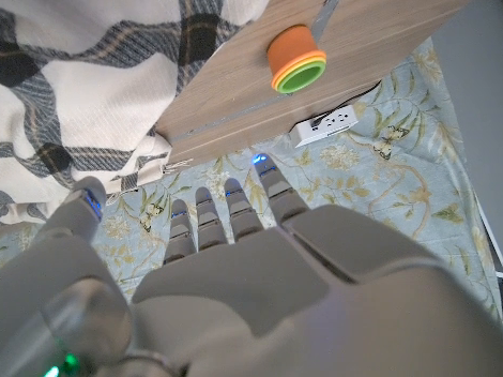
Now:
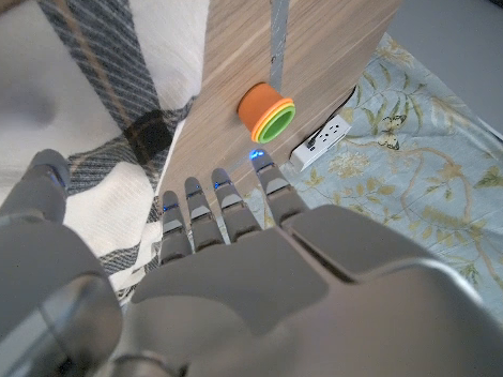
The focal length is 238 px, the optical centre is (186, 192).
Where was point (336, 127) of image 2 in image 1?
[344, 117]
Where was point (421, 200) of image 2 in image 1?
[384, 211]
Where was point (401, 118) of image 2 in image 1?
[404, 132]
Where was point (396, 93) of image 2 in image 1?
[411, 106]
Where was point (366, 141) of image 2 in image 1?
[364, 142]
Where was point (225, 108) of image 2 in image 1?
[257, 38]
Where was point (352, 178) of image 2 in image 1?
[337, 171]
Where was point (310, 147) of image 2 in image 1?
[314, 126]
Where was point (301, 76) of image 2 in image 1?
[340, 40]
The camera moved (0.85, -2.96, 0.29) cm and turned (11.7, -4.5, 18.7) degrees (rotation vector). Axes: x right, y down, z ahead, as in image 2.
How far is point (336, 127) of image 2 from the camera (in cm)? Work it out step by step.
In image 1: (344, 117)
Lens distortion: small, but non-square pixels can throw off triangulation
Depth by eye ≈ 58.9 cm
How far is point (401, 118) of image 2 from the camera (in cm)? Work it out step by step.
In image 1: (404, 132)
Lens distortion: small, but non-square pixels can throw off triangulation
Depth by eye ≈ 59.6 cm
